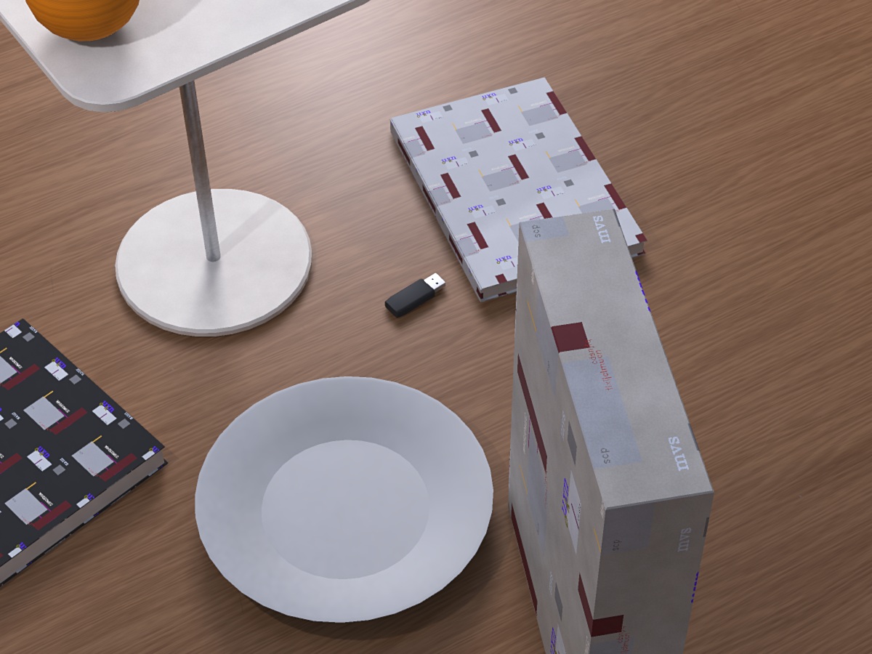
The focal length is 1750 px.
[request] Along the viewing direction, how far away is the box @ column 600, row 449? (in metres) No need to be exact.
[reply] 0.9 m
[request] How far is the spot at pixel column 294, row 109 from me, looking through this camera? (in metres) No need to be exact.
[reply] 1.4 m
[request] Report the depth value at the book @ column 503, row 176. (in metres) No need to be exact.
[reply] 1.4 m
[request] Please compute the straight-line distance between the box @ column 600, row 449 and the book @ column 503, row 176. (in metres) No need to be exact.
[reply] 0.5 m
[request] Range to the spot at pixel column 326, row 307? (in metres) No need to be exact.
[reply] 1.3 m
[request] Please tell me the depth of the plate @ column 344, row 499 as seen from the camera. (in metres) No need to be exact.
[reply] 1.2 m
